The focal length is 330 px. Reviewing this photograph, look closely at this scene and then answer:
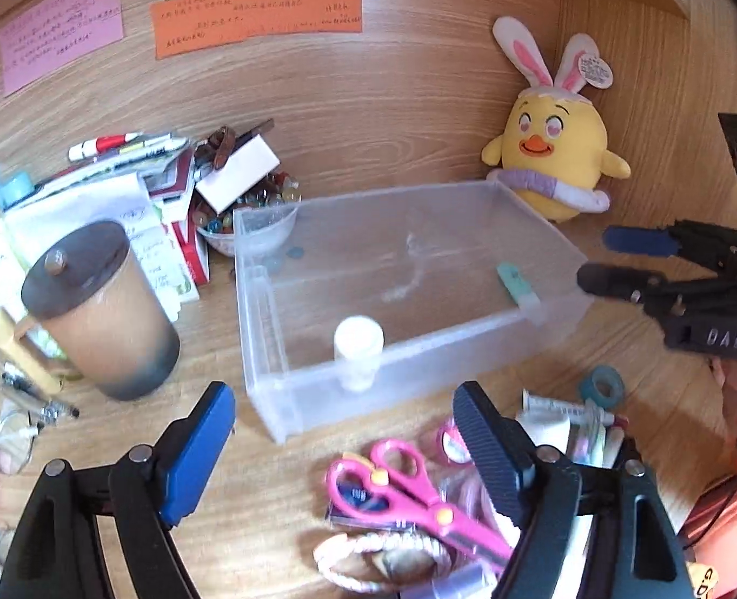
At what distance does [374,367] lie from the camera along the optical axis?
0.16m

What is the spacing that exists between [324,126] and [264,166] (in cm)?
10.7

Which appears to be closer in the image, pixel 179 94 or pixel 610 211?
pixel 179 94

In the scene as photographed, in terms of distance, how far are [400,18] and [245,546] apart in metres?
0.48

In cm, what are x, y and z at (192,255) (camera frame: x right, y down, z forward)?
(-15.0, -3.8, 25.4)

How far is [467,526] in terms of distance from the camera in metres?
0.14

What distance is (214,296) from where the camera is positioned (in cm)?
28.5

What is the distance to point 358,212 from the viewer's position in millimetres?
280

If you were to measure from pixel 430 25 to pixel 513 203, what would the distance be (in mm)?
230

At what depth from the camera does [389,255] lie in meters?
0.33

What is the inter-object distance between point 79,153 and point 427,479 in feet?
1.32

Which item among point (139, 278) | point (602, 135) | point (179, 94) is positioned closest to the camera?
point (139, 278)

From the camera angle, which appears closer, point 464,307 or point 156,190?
point 156,190

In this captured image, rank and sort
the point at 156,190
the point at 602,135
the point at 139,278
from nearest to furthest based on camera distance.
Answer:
the point at 139,278 < the point at 156,190 < the point at 602,135

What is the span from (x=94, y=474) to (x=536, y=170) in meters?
0.44

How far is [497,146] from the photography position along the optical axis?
1.361ft

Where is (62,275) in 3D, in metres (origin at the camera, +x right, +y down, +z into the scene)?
(-0.180, -0.014, 0.134)

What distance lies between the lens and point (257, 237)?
267mm

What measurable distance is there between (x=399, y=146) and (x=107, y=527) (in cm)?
48.2

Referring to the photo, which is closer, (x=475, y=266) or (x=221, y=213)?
(x=221, y=213)

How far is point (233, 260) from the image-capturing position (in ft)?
1.05

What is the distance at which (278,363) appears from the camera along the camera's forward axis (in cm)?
23.4

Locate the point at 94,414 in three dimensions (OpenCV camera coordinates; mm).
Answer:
(-219, 95, 187)
